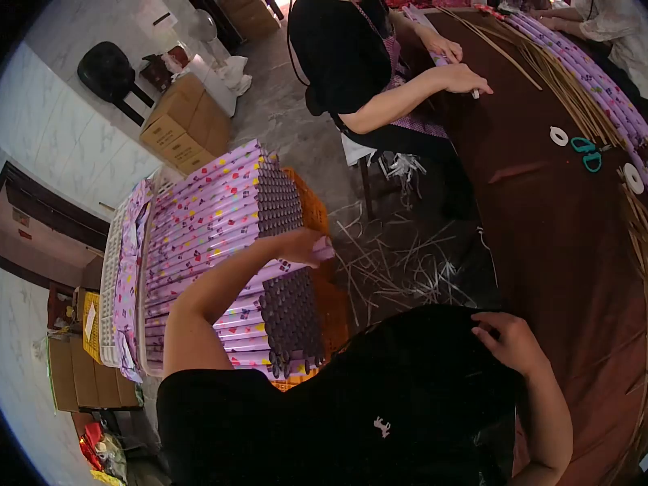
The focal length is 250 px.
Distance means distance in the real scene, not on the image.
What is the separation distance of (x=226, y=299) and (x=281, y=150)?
1.589 m

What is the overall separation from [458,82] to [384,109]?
0.577 feet

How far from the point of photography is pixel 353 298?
1164mm

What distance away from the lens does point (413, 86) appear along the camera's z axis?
1.376ft

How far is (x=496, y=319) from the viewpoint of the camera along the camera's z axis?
28.7 cm

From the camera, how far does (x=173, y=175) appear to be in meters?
0.775

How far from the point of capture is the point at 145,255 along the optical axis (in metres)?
0.556

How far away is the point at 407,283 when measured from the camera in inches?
42.71

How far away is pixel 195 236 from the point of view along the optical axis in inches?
27.31

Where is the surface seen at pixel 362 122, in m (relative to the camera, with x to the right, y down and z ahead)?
(0.081, -0.267, 0.498)

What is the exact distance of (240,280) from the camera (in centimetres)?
36.8

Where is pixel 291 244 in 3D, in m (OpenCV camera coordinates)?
(-0.059, 0.002, 0.455)

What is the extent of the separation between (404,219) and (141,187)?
113.9cm

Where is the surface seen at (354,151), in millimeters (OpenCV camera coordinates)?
(105, -331, 851)

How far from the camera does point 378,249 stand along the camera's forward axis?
1.207m
